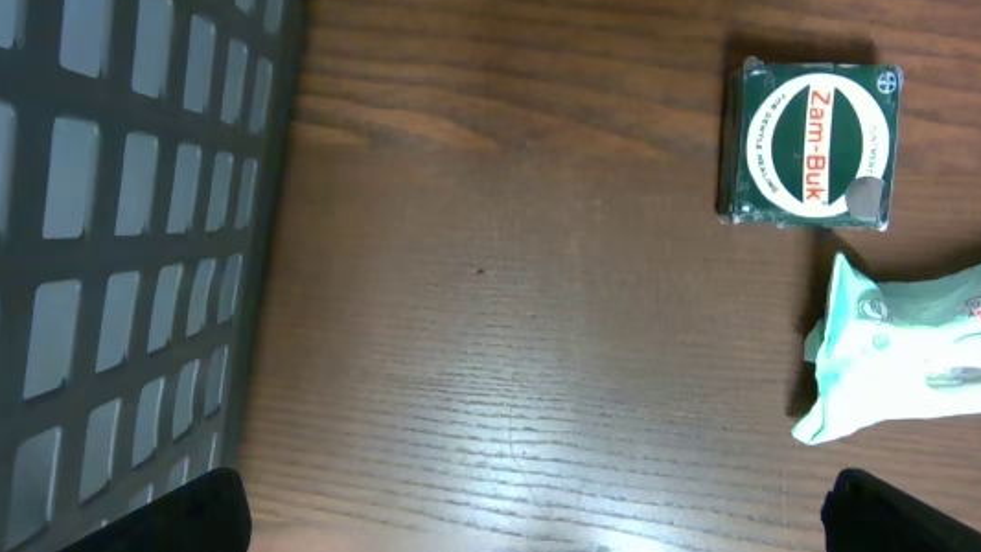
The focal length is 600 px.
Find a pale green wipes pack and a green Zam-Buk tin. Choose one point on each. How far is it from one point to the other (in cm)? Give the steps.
Pale green wipes pack: pixel (978, 341), depth: about 22.5 cm
Green Zam-Buk tin: pixel (810, 115), depth: about 23.2 cm
Offset in the image plane: about 10.7 cm
Depth offset = 23.2 - 22.5 = 0.7 cm
Straight-line distance = sqrt(offset in the image plane^2 + depth offset^2) = sqrt(10.7^2 + 0.7^2) = 10.7 cm
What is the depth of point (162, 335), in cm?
19.4
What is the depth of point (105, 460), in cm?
17.2
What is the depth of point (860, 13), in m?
0.249
